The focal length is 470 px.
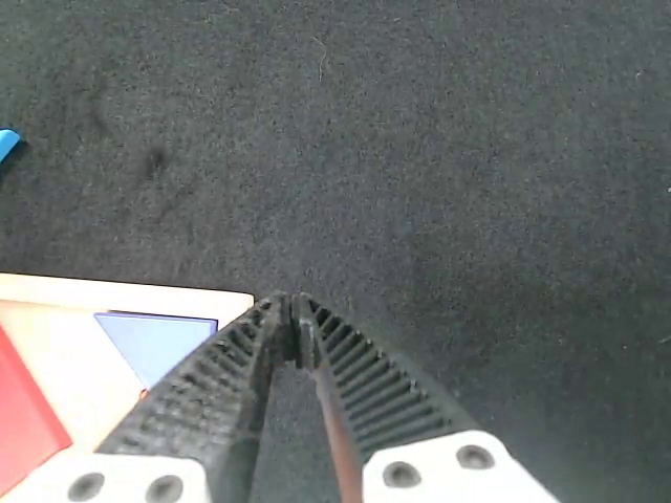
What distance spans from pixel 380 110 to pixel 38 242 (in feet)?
0.484

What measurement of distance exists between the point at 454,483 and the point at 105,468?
54 mm

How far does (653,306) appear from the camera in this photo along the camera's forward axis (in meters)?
0.167

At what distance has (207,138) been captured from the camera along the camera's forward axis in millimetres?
195

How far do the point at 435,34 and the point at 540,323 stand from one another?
0.398 feet

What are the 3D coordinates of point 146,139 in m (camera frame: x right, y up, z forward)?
(-0.076, 0.043, 0.198)

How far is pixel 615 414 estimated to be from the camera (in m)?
0.160

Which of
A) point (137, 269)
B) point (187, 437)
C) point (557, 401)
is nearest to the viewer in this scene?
point (187, 437)

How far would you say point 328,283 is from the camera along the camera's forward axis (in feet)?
0.586

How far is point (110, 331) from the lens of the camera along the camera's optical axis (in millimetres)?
177

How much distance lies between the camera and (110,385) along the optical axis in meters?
0.177

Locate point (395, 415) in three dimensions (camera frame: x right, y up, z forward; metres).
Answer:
(0.012, -0.032, 0.088)

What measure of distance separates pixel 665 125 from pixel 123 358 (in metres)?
0.222

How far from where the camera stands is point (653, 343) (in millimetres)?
164

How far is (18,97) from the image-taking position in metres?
0.207

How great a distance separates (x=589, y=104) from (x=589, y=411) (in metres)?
0.113

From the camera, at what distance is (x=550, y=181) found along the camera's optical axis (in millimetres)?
179

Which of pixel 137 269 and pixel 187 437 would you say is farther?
pixel 137 269

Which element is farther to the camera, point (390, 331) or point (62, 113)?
point (62, 113)

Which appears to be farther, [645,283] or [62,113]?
[62,113]

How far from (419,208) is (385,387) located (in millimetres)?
99

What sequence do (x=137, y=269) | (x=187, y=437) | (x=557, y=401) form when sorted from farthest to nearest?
1. (x=137, y=269)
2. (x=557, y=401)
3. (x=187, y=437)

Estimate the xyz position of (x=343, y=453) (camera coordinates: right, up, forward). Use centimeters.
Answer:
(0.3, -3.9, 8.8)
